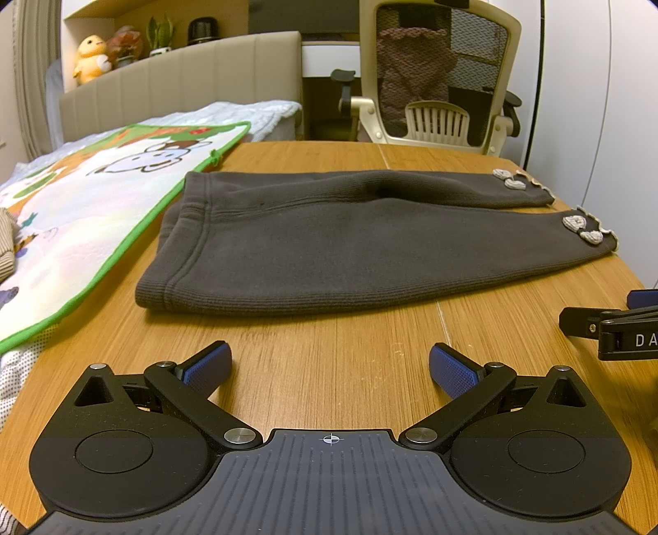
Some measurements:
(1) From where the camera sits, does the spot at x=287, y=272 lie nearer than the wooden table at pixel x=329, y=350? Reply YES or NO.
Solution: NO.
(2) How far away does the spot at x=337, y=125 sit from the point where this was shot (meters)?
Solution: Maybe 1.527 meters.
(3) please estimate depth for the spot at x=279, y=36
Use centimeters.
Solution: It's 100.4 centimeters away.
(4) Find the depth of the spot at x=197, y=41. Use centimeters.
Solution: The camera is 133.4 centimeters from the spot at x=197, y=41.
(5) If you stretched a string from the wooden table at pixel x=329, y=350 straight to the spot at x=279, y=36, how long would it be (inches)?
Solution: My estimate is 53.0 inches.
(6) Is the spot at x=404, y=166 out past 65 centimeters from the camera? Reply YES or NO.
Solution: NO.
